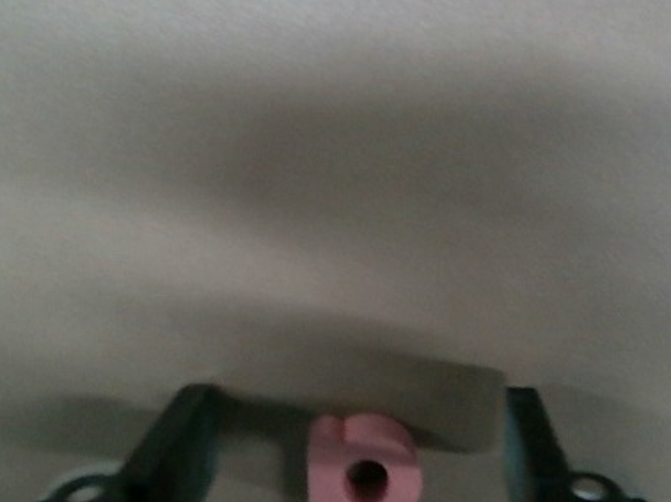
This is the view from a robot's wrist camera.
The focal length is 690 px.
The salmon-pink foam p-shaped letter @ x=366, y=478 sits 0.014 m from the gripper's fingertips.
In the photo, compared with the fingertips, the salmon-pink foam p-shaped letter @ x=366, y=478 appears lower.
